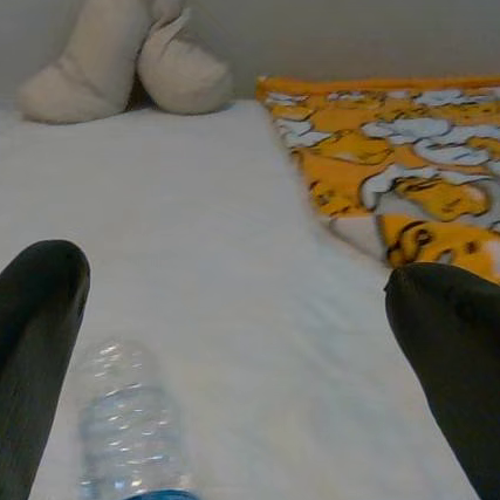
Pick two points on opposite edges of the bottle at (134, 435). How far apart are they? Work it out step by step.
Actual size ≈ 6.2 cm
Edge pixels: (81, 449), (179, 425)
Apparent size = √((179 − 81)² + (449 − 425)²) = 101 px
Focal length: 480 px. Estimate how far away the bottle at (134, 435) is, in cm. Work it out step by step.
Distance = focal length × actual size ÷ apparent size = 480 × 6.2 ÷ 101 = 29.5 cm
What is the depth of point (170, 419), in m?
0.31
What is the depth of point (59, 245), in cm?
9.8
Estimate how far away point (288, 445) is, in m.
0.29
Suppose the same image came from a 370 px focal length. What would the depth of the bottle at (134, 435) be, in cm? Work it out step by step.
Distance = focal length × actual size ÷ apparent size = 370 × 6.2 ÷ 101 = 22.7 cm
